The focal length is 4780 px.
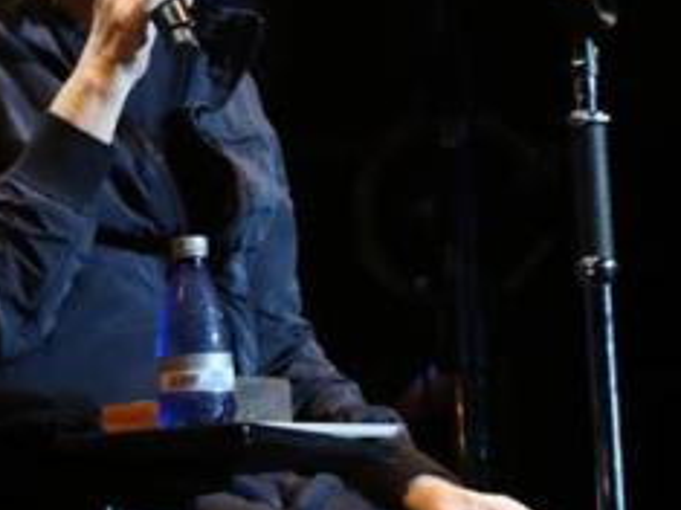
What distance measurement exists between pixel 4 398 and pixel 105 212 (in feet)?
2.28

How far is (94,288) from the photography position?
488cm

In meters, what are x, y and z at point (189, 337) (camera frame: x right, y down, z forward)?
(-0.14, 0.08, 4.44)

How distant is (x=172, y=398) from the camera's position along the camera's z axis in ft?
13.4

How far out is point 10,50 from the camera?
5033mm

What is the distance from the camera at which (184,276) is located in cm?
456

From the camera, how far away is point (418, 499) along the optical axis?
496 centimetres

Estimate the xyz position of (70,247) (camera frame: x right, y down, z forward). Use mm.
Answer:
(-255, -7, 4517)

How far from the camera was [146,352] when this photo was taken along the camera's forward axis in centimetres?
491

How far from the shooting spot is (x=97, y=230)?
4.92m

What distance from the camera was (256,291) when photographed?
5.45 meters

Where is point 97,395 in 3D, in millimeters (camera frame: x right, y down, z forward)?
(-245, 142, 4819)

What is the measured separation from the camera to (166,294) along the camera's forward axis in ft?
15.0
